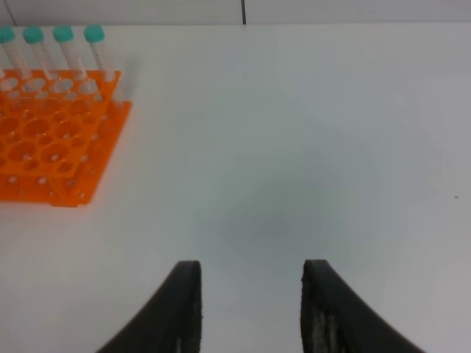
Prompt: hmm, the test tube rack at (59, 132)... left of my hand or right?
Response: left

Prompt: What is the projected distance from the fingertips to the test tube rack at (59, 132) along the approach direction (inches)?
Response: 13.9 inches

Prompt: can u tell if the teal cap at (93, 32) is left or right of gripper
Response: left

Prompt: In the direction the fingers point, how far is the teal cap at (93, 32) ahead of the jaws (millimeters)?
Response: 396 millimeters

